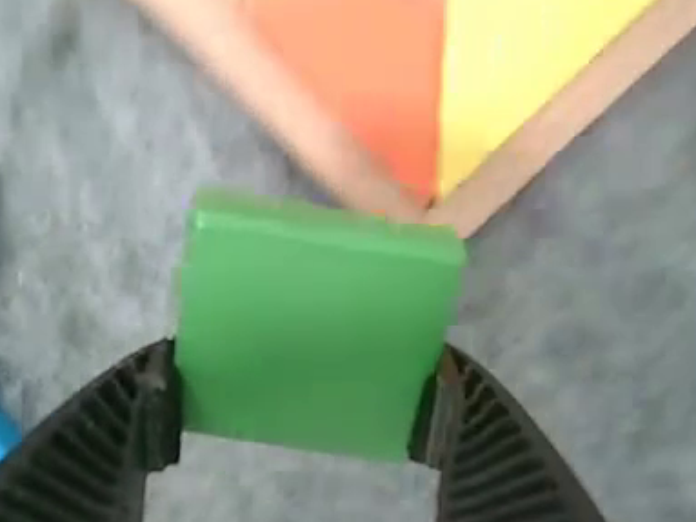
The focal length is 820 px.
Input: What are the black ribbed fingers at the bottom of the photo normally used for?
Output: Gripping and holding objects
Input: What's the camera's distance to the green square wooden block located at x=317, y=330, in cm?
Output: 11.7cm.
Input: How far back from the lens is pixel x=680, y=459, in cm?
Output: 19.4cm.
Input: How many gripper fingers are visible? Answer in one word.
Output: Two
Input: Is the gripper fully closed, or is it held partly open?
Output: The gripper is held partly open, with its fingers apart around an object.
